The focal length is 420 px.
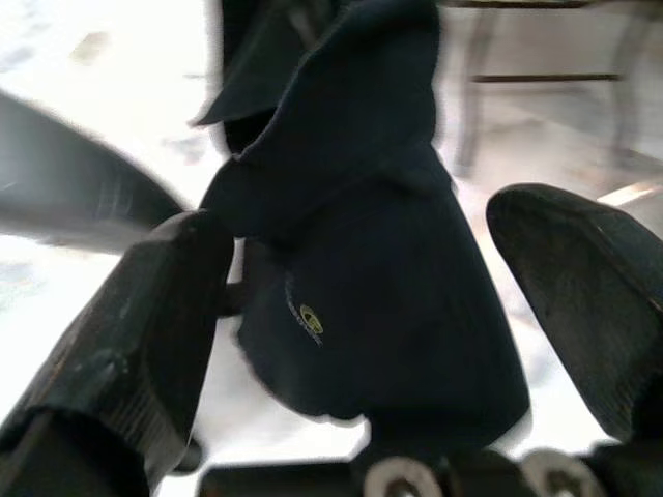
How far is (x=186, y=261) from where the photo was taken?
7.2cm

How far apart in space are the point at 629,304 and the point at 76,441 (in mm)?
84

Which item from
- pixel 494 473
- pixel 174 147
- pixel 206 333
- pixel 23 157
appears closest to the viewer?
pixel 494 473

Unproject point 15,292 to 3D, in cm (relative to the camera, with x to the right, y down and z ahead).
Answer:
(-63.6, 9.8, 83.5)

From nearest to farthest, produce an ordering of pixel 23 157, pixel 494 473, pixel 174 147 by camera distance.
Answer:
pixel 494 473 → pixel 23 157 → pixel 174 147

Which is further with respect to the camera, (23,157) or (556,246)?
(23,157)

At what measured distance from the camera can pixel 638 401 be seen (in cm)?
6.2

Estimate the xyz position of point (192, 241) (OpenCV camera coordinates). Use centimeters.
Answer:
(-2.5, 0.0, 7.6)

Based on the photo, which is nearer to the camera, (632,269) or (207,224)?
(632,269)

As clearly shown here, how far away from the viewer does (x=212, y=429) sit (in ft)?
2.237

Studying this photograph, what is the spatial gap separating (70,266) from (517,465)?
0.977 meters

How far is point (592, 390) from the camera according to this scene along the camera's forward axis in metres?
0.073

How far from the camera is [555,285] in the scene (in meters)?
0.080

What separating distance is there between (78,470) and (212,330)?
30 mm

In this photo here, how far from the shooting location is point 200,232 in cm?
8.1

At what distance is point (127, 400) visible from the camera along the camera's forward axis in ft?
0.212

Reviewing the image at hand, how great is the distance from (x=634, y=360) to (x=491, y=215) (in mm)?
50

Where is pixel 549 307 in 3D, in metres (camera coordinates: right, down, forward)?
(0.043, 0.013, 0.083)

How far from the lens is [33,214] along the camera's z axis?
0.246 m

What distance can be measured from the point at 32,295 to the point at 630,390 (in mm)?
1009

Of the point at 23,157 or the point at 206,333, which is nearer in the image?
the point at 206,333

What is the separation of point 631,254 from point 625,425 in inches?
1.05

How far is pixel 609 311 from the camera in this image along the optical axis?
6.6 cm
